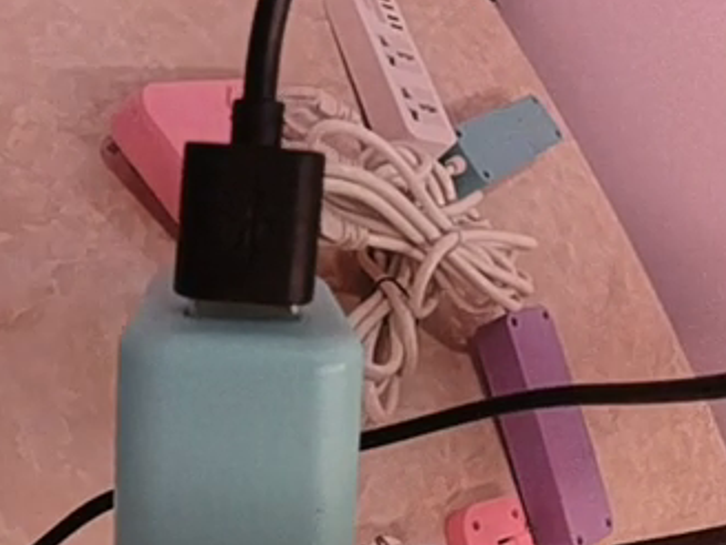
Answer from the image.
- point-to-point distance pixel column 138, row 40–pixel column 315, row 364 (cm): 42.2
- depth at pixel column 488, row 441 (cm): 48.9
- pixel column 58, row 441–pixel column 488, row 441 distance (cm): 27.4
- pixel column 138, row 40 camera depth (cm): 45.1
- foreground pick, pixel column 167, row 375 vs pixel column 111, row 335: pixel column 167, row 375
- estimated depth of pixel column 315, row 364 (cm): 8.0
- depth to pixel column 58, row 441 (cm): 31.8
- pixel column 682, row 14 z distance from camera (cm): 73.6
